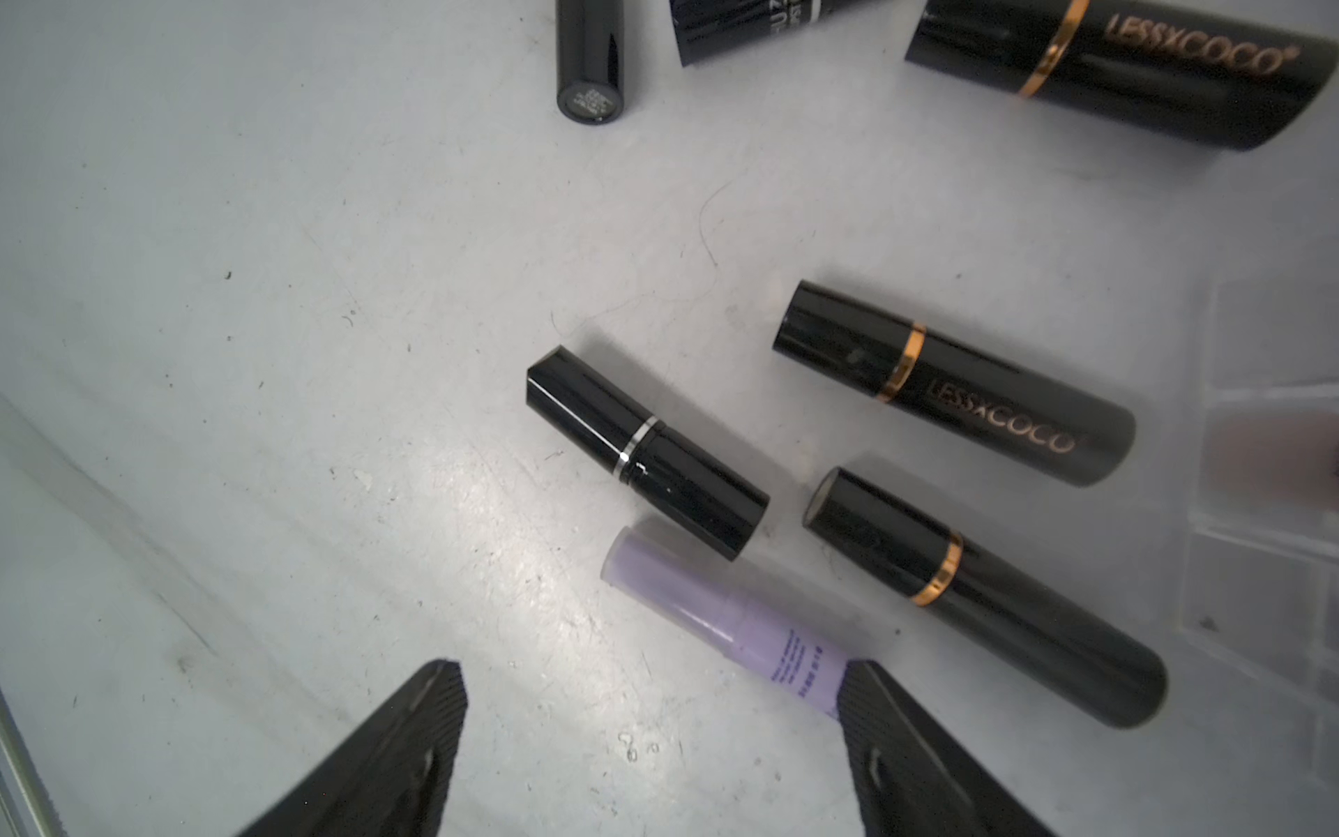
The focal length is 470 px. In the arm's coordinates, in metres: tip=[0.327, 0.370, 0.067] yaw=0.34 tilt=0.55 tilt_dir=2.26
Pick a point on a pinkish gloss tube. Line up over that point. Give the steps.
Pinkish gloss tube: at (760, 637)
Going straight down, the gripper lands at: (678, 621)
Offset right in the image ≈ 0.022 m
Offset up in the image ≈ -0.001 m
Image right, in the arm's axes = (cos(yaw), sin(yaw)) = (cos(0.34), sin(0.34)) = (0.943, 0.333)
Image up, in the arm's axes = (-sin(yaw), cos(yaw)) = (-0.333, 0.943)
Move = offset right × image right + offset up × image up = 0.022 × (0.943, 0.333) + (-0.001) × (-0.333, 0.943) = (0.021, 0.006) m
Target = tip + move = (0.327, 0.370) + (0.021, 0.006) = (0.348, 0.376) m
Distance to move = √(0.021² + 0.006²) = 0.022 m
Lined up already (within 0.02 m)? 0.022 ≥ 0.02, so no
